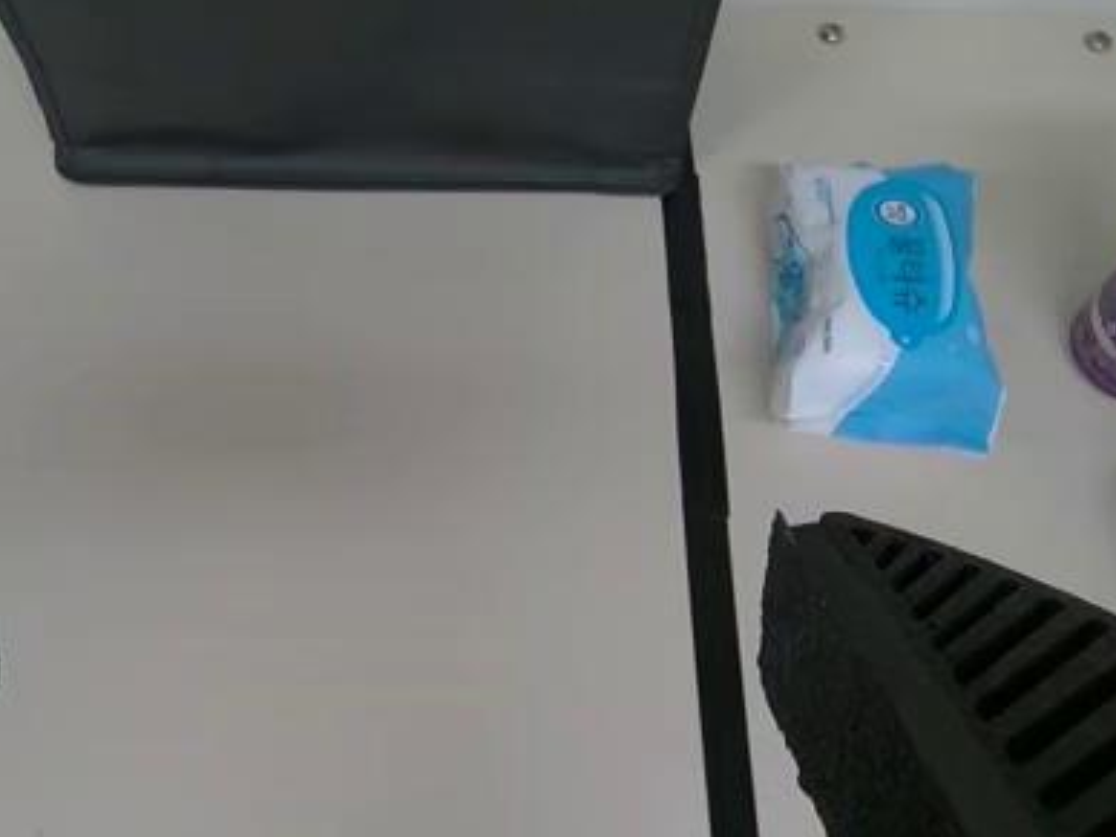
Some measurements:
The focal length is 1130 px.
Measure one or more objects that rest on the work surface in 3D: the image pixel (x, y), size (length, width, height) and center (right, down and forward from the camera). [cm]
1. blue wet wipes pack: [881, 337]; [11.7, 8.8, 5.7]; [13.3, -4.5, 49.7] cm

